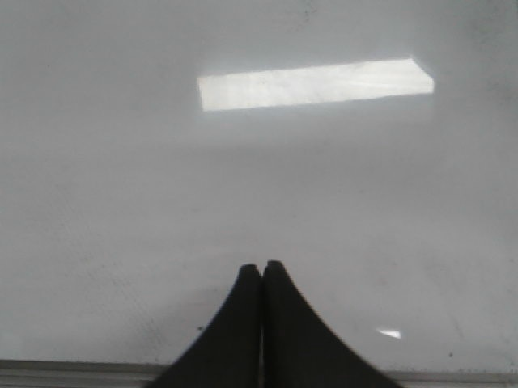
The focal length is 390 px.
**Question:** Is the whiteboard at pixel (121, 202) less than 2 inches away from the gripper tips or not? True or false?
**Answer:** False

